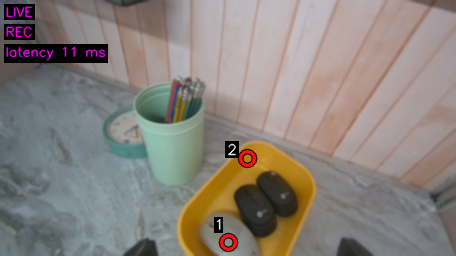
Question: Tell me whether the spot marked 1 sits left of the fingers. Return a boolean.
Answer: True

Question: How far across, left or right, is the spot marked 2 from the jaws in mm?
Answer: 8 millimeters to the left.

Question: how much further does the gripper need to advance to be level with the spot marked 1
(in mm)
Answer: 143 millimeters.

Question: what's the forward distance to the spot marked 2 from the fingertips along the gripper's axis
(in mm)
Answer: 307 millimeters.

